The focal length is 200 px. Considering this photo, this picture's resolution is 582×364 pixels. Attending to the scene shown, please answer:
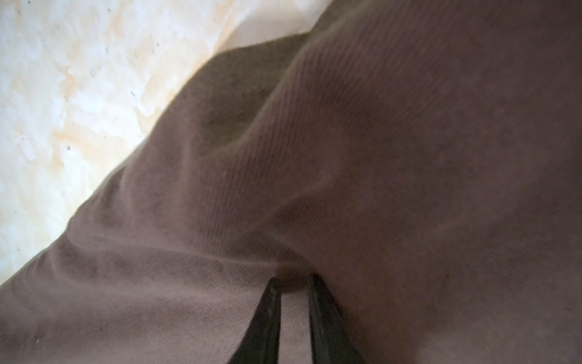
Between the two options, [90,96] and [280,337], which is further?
[90,96]

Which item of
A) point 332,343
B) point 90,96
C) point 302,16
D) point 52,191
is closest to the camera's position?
point 332,343

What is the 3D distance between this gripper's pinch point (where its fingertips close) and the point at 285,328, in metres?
0.019

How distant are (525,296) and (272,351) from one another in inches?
3.74

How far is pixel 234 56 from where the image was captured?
0.092 meters

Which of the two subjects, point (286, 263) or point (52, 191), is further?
point (52, 191)

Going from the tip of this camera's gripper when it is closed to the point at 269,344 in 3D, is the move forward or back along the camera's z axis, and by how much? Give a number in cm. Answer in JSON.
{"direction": "back", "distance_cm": 3.2}

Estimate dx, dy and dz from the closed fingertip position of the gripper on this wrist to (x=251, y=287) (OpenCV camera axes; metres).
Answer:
(-0.021, 0.000, 0.009)

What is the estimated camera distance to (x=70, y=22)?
0.383ft

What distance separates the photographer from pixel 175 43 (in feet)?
0.325

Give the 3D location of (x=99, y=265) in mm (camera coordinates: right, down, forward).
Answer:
(-124, 52, 132)

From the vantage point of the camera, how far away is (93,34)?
113mm

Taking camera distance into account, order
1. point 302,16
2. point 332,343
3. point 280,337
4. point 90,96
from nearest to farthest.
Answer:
point 332,343, point 302,16, point 280,337, point 90,96

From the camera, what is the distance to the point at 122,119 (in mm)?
118

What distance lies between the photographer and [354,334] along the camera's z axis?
0.091 meters

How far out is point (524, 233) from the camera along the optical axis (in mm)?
73

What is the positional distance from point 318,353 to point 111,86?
0.160 m

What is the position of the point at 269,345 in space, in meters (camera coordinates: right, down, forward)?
(-0.007, 0.047, 0.062)

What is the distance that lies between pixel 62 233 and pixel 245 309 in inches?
5.91

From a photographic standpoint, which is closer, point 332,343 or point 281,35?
point 332,343

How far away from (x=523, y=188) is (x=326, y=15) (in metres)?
0.092

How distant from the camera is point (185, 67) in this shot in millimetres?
100

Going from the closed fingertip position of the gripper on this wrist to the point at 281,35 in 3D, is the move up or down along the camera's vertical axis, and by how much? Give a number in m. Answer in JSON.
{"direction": "up", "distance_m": 0.106}

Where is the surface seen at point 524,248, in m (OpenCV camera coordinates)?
(0.084, 0.023, 0.073)

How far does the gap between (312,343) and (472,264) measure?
7.0cm

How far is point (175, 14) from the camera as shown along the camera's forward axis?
3.80 inches
